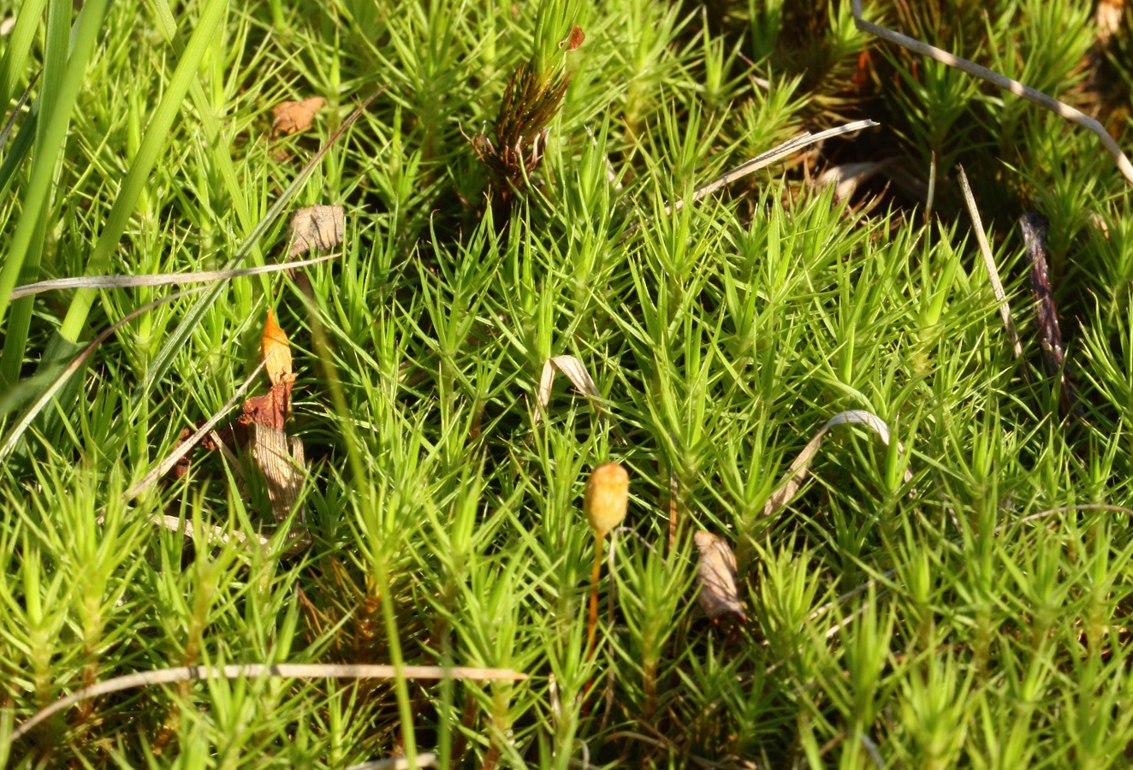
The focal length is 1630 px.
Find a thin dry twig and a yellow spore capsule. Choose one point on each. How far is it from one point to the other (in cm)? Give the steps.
Thin dry twig: pixel (269, 672), depth ~ 16.6 cm
Yellow spore capsule: pixel (607, 497), depth ~ 16.6 cm
Offset in the image plane ~ 3.9 cm
Depth offset = 16.6 - 16.6 = 0.0 cm
Total distance = sqrt(offset in the image plane**2 + depth offset**2) = sqrt(3.9**2 + 0.0**2) = 3.9 cm
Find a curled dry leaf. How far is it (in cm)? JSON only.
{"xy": [812, 450], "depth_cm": 19.0}
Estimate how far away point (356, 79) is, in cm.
23.8
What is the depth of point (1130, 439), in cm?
20.0
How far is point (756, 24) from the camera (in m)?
0.252
